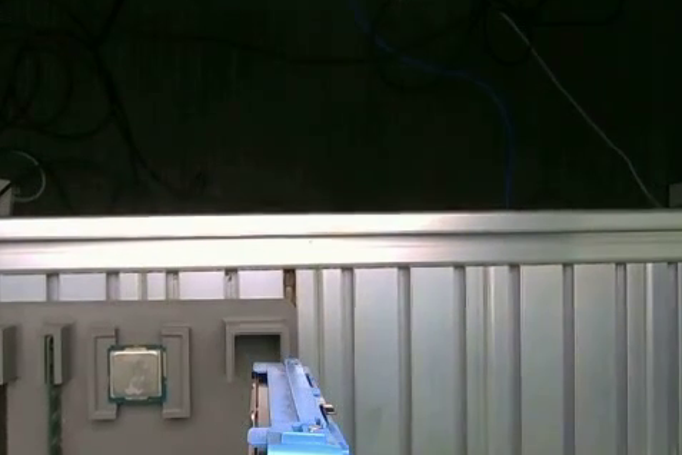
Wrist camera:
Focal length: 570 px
On which side should I place a label so it stays clear of the processor chip at (136, 374), right or left?
A: right B: left
Answer:
A: right
Suppose the picture is rotated 270 degrees counterclockwise. Is the processor chip at (136, 374) then in the bottom or top half?
A: bottom B: top
Answer:
B: top
